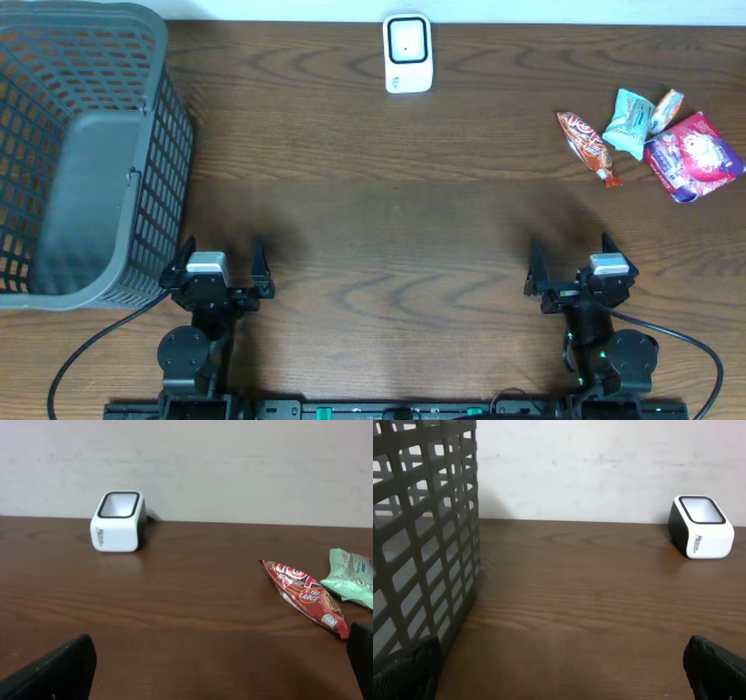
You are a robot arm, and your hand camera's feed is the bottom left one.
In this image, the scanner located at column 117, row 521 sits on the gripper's left.
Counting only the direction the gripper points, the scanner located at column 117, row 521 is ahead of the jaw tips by 14.8 in.
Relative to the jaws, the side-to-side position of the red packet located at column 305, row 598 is 4.8 in to the right.
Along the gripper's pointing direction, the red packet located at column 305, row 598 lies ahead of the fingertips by 8.6 in.
